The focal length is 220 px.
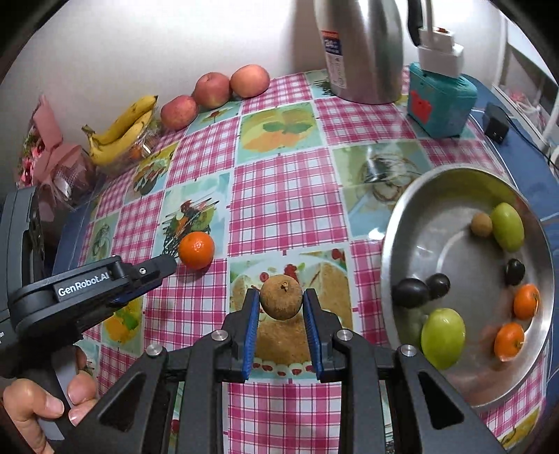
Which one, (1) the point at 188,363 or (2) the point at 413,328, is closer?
(1) the point at 188,363

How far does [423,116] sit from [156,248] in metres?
0.393

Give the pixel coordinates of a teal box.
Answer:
(442, 105)

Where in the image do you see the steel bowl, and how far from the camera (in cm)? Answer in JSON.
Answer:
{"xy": [387, 244], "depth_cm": 14.6}

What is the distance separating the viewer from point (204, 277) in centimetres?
21.6

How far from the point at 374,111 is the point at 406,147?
0.268 ft

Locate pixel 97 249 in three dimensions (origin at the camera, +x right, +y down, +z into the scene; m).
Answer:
(-0.355, 0.018, 0.308)

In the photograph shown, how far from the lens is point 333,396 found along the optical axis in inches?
5.47

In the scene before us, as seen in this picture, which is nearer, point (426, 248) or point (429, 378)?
point (429, 378)

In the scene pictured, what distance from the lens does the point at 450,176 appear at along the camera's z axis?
15.3cm

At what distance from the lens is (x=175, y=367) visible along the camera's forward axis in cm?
6.5

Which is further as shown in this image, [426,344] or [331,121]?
[331,121]

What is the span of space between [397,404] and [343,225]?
164 millimetres

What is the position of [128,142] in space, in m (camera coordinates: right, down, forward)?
(-0.302, -0.197, 0.320)

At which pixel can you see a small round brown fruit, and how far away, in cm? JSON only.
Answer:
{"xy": [281, 295], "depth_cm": 11.6}

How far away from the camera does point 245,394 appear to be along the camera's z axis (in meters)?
0.158

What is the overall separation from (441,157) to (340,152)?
0.130 m

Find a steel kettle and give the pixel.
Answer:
[363, 49]

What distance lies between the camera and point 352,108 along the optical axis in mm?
255

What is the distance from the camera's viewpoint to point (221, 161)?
276 mm

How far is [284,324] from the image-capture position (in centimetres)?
17.6
